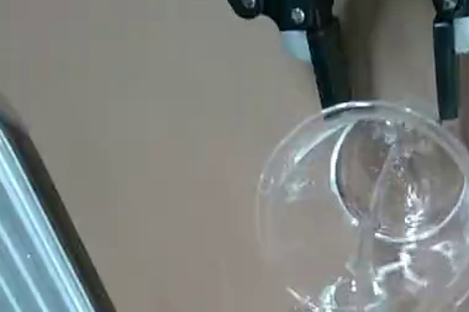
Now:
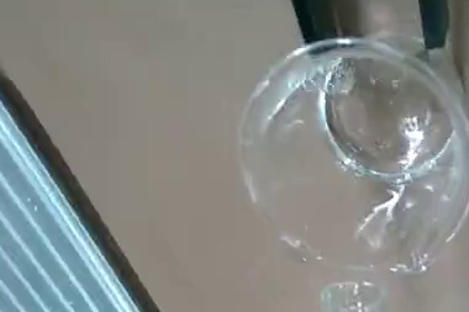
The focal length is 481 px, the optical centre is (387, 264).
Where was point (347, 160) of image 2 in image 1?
[354, 222]
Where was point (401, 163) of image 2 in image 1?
[408, 228]
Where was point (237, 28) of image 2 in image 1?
[253, 96]
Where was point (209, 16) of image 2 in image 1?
[227, 84]
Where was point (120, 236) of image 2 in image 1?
[112, 290]
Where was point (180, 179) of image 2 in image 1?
[182, 236]
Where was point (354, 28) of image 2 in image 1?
[367, 102]
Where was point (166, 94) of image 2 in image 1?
[177, 153]
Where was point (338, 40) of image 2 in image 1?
[351, 112]
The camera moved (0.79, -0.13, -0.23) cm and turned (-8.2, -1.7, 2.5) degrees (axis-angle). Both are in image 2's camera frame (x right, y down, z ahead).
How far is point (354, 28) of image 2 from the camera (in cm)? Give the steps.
Match in image 1: (367, 102)
Lens distortion: small
Without the rotation = (367, 102) rotated by (8.2, 1.7, -2.5) degrees = (371, 22)
Parallax in x = 371 - 354 = 17 px
Pixels from centre = 371 - 387 = -16 px
Depth = (focal length * move right - pixels from centre * move ahead) / parallax = (481 * 0.79 - (-16) * (-0.23)) / 17 = (379.99 - 3.68) / 17 = 376.31 / 17 = 22.1 cm
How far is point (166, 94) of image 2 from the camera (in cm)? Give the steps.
Match in image 1: (177, 153)
Lens distortion: small
Without the rotation = (177, 153) rotated by (8.2, 1.7, -2.5) degrees = (179, 89)
Parallax in x = 179 - 166 = 13 px
Pixels from centre = 179 - 387 = -208 px
Depth = (focal length * move right - pixels from centre * move ahead) / parallax = (481 * 0.79 - (-208) * (-0.23)) / 13 = (379.99 - 47.84) / 13 = 332.15 / 13 = 25.5 cm
